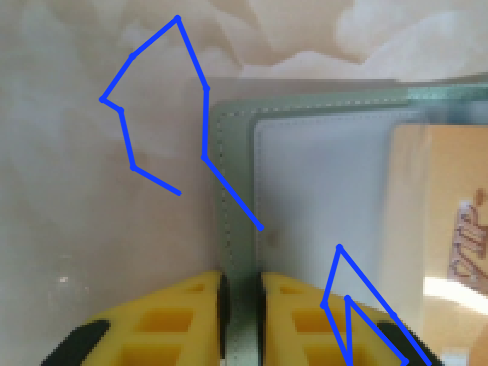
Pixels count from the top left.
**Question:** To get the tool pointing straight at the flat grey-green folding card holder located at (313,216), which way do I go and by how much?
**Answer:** 0.8 in to the right, 0.7 in up

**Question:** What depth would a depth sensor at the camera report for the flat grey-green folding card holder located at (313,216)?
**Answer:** 3.7 in

